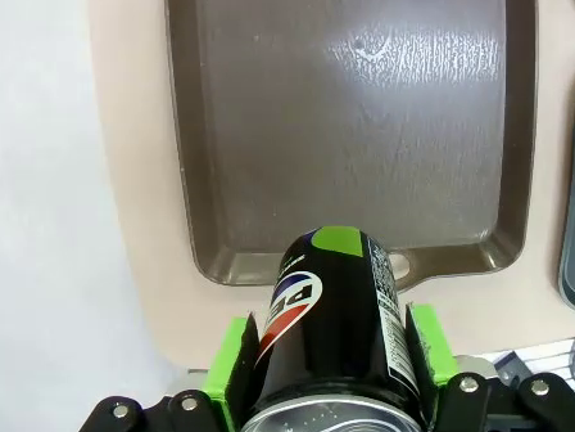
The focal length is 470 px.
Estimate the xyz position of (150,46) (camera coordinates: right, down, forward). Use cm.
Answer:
(-11.5, -13.8, 35.8)

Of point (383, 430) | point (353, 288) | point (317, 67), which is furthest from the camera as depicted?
point (317, 67)

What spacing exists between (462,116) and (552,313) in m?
0.236

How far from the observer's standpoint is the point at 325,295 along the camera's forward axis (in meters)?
0.169

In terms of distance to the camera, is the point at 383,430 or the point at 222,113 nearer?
the point at 383,430

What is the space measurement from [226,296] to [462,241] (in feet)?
0.742

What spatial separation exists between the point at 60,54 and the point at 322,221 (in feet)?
0.965

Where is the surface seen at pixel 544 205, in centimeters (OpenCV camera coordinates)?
(23.6, -0.8, 38.3)

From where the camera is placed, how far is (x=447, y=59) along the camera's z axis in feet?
1.123

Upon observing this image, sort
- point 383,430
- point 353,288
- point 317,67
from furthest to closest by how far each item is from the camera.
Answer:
point 317,67
point 353,288
point 383,430

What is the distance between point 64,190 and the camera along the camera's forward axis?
0.472 meters

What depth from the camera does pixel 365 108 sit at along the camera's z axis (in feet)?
1.189

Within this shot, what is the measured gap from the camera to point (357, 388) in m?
0.117

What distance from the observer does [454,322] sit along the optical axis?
434 mm

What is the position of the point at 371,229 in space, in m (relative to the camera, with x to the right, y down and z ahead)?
(0.073, 0.012, 0.401)

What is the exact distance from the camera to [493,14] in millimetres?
325

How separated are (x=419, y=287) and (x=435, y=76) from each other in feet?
0.637

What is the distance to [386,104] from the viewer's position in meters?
0.360

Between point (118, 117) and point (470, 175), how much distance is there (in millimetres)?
309

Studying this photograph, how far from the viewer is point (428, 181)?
38.1 cm

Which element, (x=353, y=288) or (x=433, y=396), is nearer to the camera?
(x=433, y=396)

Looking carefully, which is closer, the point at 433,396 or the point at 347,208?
the point at 433,396

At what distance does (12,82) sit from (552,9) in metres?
0.517
